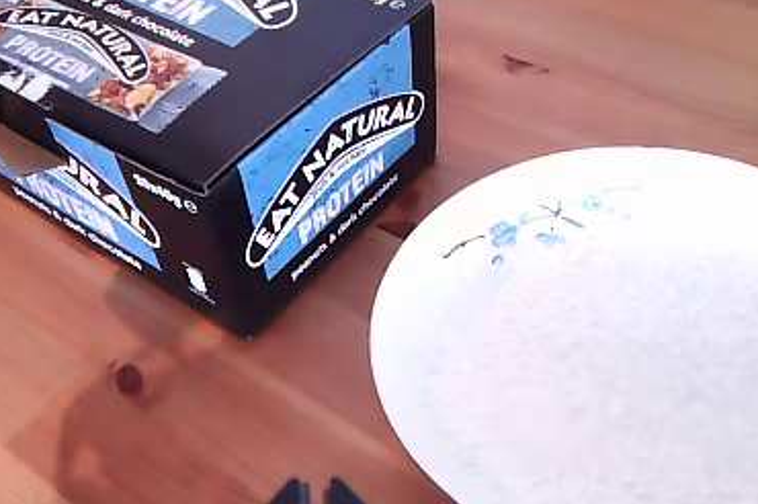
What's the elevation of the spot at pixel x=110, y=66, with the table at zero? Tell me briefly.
Its height is 0.094 m.
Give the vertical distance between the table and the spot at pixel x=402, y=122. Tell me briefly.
Its height is 0.044 m.
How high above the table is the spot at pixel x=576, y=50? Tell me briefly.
Its height is 0.000 m.
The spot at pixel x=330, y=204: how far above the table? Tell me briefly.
Its height is 0.036 m.
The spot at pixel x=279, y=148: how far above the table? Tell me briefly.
Its height is 0.084 m.
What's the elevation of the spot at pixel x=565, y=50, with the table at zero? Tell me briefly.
Its height is 0.000 m.
